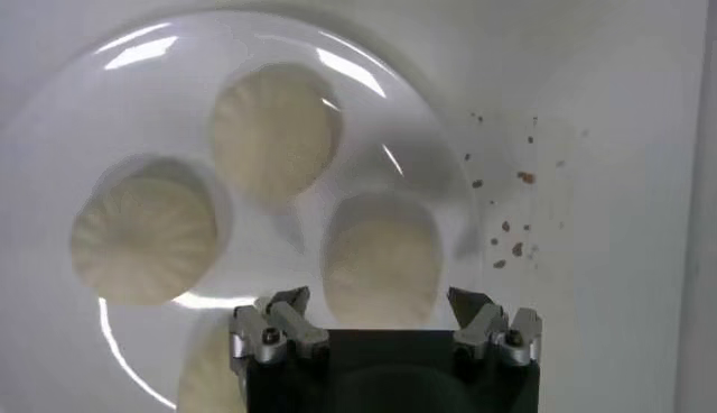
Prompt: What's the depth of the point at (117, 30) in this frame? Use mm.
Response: 239

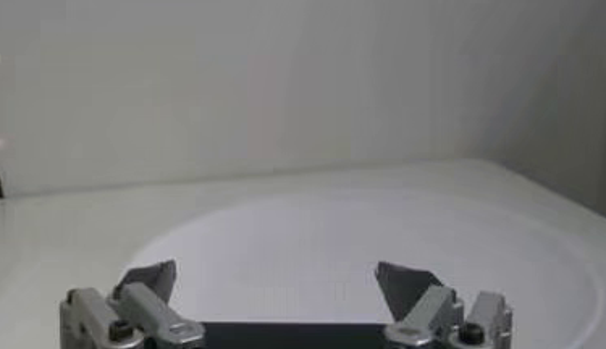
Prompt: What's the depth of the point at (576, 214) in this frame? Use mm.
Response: 530

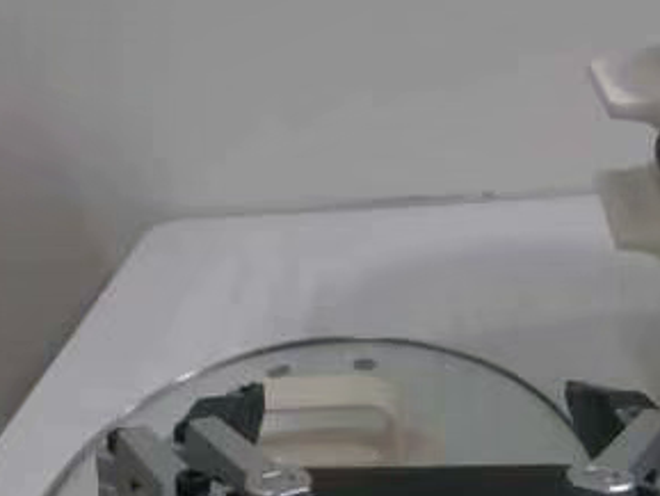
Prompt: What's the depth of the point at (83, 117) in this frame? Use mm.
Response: 694

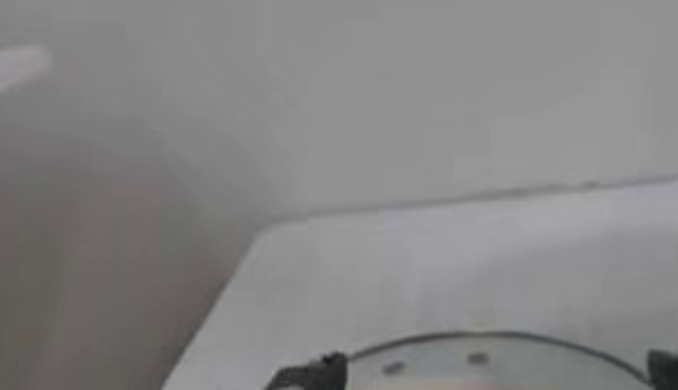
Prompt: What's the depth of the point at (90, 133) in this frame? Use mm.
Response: 758

